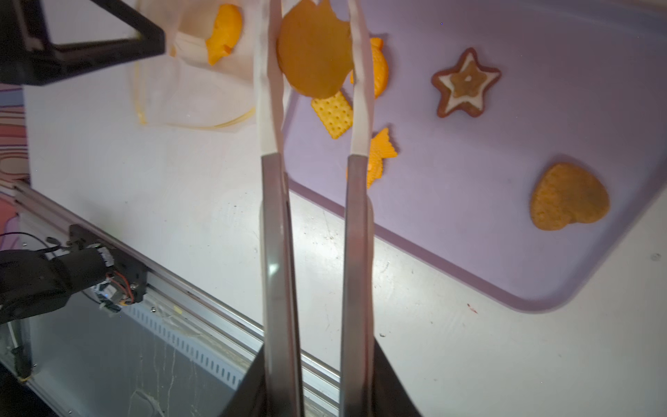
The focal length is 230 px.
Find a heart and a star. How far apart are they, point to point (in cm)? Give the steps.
Heart: at (568, 197), depth ≈ 19.4 cm
Star: at (466, 84), depth ≈ 20.1 cm
Gap in the image plane ≈ 12.2 cm
Depth gap = 20.1 - 19.4 = 0.7 cm
Straight-line distance = sqrt(gap in the image plane^2 + depth gap^2) = sqrt(12.2^2 + 0.7^2) = 12.2 cm
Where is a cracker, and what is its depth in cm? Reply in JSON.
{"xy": [332, 113], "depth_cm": 24.7}
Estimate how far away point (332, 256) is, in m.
0.287
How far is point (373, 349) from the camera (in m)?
0.076
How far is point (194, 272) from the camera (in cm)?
36.7
